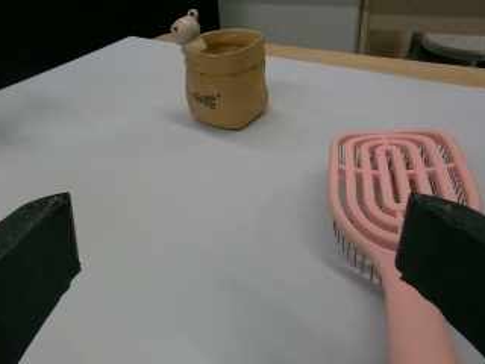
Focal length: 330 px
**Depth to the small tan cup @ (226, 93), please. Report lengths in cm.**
around 30.2 centimetres

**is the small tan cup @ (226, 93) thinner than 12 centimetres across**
yes

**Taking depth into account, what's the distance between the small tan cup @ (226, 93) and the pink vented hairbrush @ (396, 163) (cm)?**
around 15.8 centimetres

